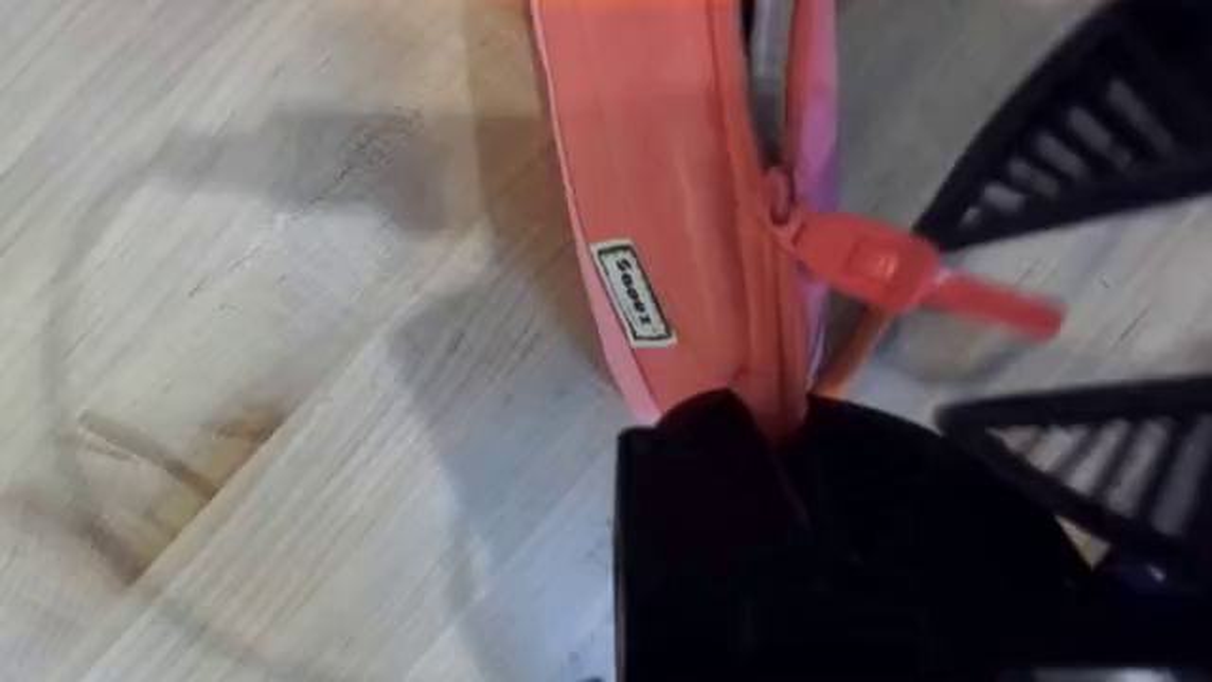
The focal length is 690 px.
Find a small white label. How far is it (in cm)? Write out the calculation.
Pixel: (650, 332)
Edges: (608, 242), (655, 345)
Size in the image = √((655 - 608)² + (345 - 242)²) = 113 px
True size ≈ 3.2 cm
Depth = focal length × true size / size in the image = 690 × 3.2 / 113 = 19.5 cm
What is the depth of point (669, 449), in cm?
15.5
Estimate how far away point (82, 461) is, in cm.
21.5
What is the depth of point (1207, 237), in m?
0.320
